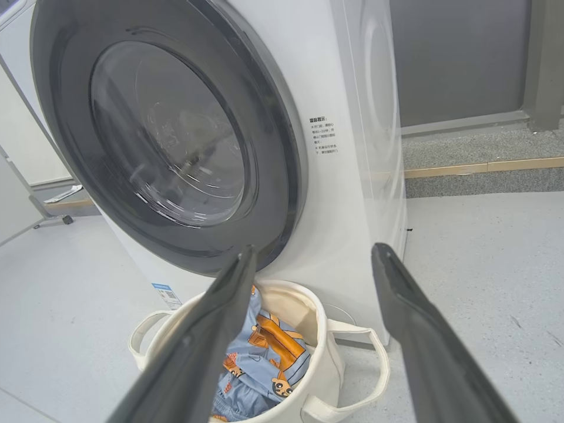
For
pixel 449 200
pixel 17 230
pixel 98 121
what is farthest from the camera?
pixel 17 230

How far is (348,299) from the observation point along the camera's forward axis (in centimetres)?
51.4

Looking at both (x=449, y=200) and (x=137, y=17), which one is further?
(x=449, y=200)

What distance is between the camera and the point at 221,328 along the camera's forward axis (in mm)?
75

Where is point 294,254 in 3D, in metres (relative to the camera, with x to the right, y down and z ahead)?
(0.020, 0.077, 0.507)

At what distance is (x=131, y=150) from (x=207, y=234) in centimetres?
21.9

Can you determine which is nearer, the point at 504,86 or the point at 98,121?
the point at 98,121

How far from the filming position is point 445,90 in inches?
44.72

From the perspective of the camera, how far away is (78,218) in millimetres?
1992

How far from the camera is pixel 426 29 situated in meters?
1.049

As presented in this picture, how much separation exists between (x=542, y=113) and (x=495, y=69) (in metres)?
0.246

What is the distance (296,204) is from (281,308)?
251mm

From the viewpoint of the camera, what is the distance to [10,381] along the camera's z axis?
86.2cm

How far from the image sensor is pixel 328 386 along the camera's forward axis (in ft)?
1.390

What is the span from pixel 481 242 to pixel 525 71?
2.529 ft

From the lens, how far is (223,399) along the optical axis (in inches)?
16.93

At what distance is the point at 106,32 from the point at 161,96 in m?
0.105

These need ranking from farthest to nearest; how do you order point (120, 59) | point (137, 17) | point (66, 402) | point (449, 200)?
point (449, 200), point (66, 402), point (120, 59), point (137, 17)

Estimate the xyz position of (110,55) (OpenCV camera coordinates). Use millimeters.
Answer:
(-261, -238, 458)

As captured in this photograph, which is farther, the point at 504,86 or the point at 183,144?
the point at 504,86

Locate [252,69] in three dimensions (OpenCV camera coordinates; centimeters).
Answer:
(-3.2, -15.7, 32.1)

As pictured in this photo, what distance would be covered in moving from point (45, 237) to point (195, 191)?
1.794m

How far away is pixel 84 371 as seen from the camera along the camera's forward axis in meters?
0.816
